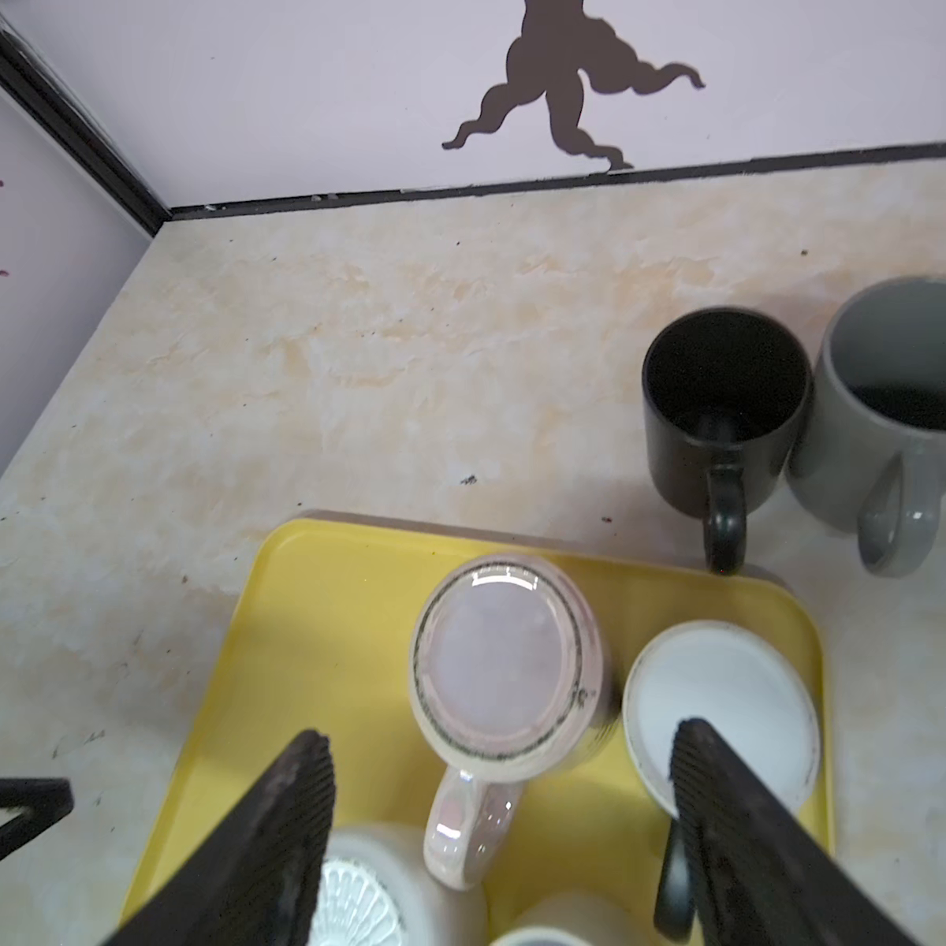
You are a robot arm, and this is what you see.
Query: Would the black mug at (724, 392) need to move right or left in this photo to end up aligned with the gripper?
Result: left
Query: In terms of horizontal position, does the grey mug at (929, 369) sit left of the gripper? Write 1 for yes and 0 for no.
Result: 0
